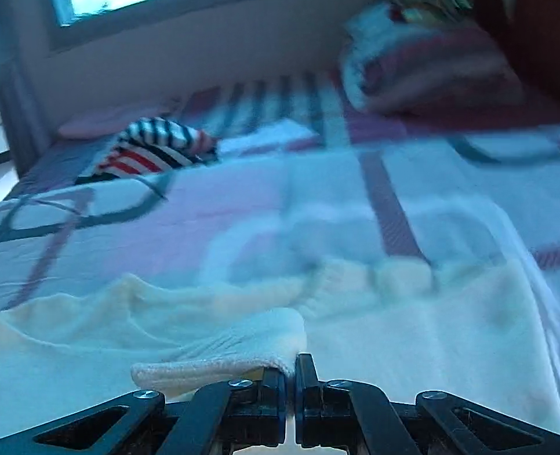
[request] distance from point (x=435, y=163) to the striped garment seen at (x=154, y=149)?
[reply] ~0.691m
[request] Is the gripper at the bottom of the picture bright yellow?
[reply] No, it is black.
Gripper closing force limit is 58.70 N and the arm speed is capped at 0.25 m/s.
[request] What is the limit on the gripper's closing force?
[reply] The gripper's closing force limit is 58.70 N.
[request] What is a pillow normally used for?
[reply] Resting your head on.
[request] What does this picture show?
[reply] A black gripper is at a pale piece of cloth spread on a bed with a patterned cover, with a striped cloth item and a pillow farther back.
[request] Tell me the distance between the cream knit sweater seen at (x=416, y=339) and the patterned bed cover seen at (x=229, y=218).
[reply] ~0.214m
